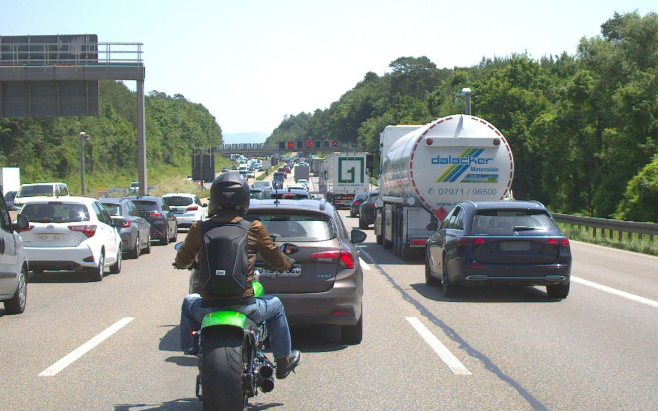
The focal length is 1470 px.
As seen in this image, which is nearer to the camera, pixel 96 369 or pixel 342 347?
pixel 96 369

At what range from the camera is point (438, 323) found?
17.8 m

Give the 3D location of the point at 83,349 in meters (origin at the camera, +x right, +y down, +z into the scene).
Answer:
(-2.43, 1.42, 14.57)

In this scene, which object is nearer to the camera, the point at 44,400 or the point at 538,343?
the point at 44,400

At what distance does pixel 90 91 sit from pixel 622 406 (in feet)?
210

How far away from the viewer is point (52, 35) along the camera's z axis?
7279cm

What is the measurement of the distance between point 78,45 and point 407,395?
63.6m

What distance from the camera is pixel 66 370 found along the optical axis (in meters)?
12.8

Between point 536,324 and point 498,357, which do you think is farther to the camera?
point 536,324

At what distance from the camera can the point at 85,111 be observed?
73.0 m

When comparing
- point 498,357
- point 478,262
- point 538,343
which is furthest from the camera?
point 478,262

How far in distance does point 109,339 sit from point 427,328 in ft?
12.3

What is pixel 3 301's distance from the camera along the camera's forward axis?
58.0ft

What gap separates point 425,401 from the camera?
35.7ft

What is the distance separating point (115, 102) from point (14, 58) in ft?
17.3

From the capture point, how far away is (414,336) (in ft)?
52.6

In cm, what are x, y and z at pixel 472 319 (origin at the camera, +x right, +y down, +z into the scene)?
(179, 142, 1838)

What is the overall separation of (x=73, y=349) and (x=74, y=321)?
10.3ft

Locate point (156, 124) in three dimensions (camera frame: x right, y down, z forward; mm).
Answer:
(-8423, -3916, 71825)

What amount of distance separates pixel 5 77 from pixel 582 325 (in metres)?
57.6

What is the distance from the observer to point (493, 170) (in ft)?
108

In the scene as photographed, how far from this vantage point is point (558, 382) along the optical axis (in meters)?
12.1

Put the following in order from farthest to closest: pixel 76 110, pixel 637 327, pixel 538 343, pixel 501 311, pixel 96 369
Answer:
pixel 76 110, pixel 501 311, pixel 637 327, pixel 538 343, pixel 96 369
